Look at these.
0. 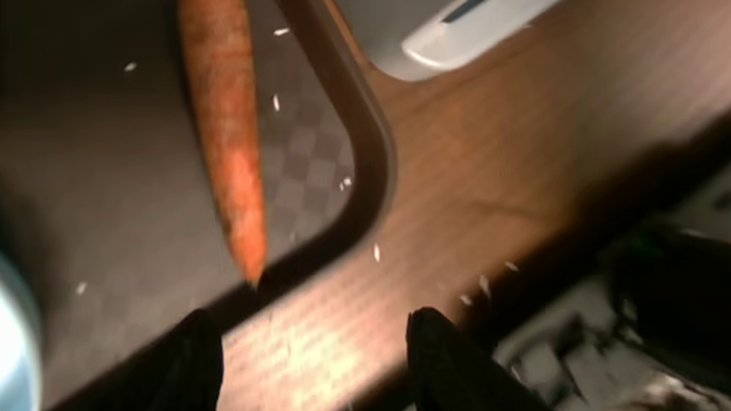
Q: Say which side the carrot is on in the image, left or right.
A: Left
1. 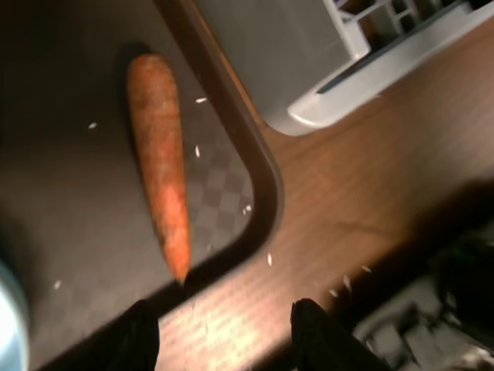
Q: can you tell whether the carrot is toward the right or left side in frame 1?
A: Left
